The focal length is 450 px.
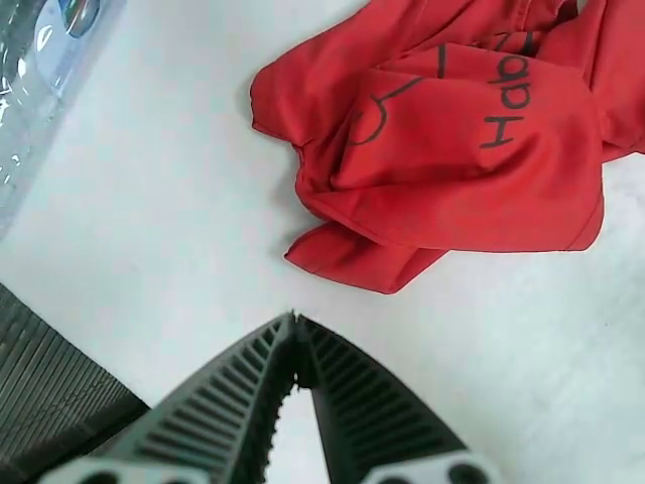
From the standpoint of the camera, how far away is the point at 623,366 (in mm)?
245

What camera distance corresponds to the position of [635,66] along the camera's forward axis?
0.218m

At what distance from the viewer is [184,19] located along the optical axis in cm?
28.1

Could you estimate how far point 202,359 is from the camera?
29.1cm

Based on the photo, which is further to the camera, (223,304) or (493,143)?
(223,304)

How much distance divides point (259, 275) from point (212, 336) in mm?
51

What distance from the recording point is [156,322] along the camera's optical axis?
0.296 m

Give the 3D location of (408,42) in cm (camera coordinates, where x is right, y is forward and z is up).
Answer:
(4.6, 24.8, 10.8)

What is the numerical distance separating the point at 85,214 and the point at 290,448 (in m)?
0.201

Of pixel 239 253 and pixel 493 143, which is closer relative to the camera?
pixel 493 143

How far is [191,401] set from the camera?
9.1 centimetres

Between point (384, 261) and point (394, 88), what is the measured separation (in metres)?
0.087

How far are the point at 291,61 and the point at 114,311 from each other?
0.195 meters

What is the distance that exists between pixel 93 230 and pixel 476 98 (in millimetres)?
247

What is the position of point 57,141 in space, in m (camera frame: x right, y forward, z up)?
(-0.176, 0.302, 0.066)

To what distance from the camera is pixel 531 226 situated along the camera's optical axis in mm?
224

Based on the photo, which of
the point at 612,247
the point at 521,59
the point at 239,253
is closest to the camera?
the point at 521,59

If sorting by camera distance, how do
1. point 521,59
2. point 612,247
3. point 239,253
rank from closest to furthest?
1. point 521,59
2. point 612,247
3. point 239,253

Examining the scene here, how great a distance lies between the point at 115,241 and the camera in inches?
11.75

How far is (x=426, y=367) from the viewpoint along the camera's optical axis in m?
0.265

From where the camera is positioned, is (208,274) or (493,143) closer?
(493,143)

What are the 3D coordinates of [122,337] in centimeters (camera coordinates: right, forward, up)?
(-13.3, 30.1, -6.3)
